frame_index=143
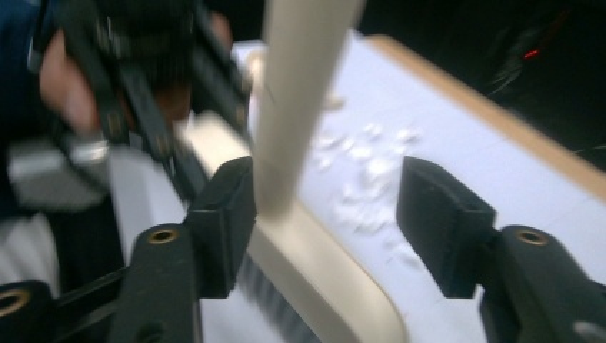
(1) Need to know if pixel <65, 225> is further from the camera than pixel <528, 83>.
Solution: nope
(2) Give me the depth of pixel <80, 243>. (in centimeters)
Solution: Roughly 33.1 centimetres from the viewpoint.
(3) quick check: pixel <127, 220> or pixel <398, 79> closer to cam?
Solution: Pixel <127, 220>, I think.
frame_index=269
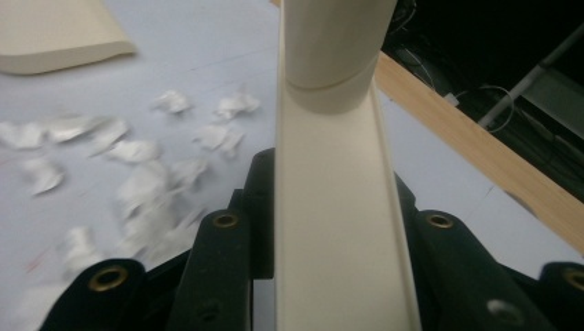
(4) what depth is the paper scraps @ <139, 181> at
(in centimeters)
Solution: About 19.0 centimetres from the camera.
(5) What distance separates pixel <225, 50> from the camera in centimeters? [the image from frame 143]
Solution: The camera is 17.7 centimetres from pixel <225, 50>.
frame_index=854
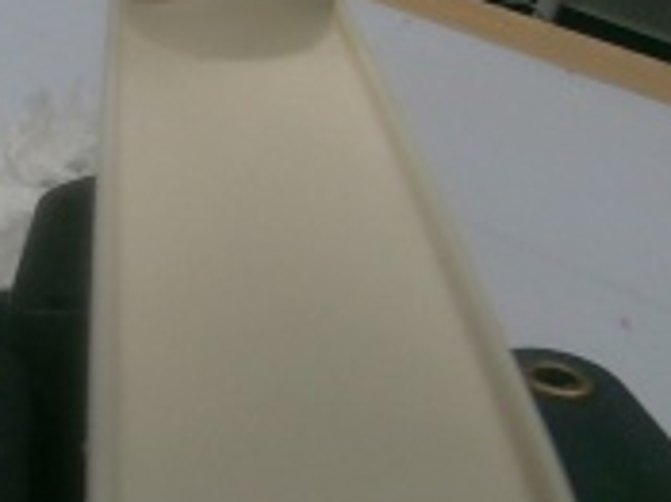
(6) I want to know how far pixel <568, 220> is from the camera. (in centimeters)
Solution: Around 33.1 centimetres.
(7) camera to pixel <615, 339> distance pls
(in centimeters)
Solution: The camera is 28.6 centimetres from pixel <615, 339>.
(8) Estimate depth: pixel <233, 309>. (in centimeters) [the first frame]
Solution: 23.9 centimetres or so.
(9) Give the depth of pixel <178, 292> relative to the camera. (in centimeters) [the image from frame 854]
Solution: Around 7.9 centimetres.
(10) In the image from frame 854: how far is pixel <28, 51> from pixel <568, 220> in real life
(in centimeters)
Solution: About 22.6 centimetres, straight-line.
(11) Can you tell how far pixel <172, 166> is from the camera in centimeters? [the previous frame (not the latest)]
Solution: It's about 20.2 centimetres away.
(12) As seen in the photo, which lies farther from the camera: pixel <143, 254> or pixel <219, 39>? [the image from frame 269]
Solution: Pixel <219, 39>, I'd say.
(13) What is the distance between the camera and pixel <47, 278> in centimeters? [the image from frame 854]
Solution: 8.4 centimetres from the camera.
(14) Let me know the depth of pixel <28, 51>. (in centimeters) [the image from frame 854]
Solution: Approximately 33.9 centimetres.
